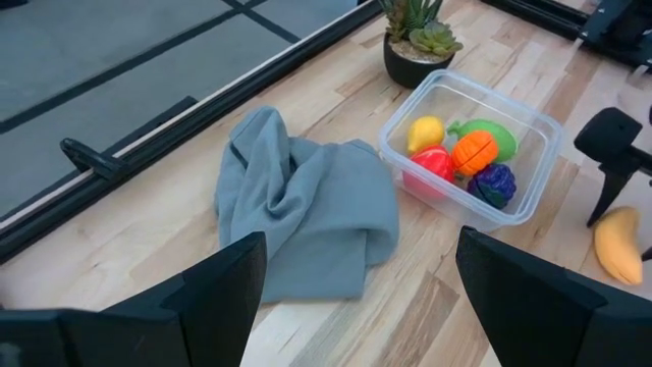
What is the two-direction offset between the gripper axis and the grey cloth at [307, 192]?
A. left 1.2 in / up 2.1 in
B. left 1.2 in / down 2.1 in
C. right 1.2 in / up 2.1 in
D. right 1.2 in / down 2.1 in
B
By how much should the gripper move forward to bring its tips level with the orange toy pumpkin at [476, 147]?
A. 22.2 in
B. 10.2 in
B
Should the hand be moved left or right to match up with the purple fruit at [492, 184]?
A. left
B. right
B
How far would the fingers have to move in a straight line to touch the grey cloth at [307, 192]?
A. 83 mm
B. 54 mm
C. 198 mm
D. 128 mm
C
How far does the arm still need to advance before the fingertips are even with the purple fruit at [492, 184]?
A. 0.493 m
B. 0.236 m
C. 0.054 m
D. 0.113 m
B
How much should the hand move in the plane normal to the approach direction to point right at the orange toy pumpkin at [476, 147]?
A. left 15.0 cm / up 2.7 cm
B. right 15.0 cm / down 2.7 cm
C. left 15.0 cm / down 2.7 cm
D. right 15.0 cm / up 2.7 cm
B
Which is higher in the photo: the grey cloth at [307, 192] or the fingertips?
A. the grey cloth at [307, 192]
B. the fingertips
A
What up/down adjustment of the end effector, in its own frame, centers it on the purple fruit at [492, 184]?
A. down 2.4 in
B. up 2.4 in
A
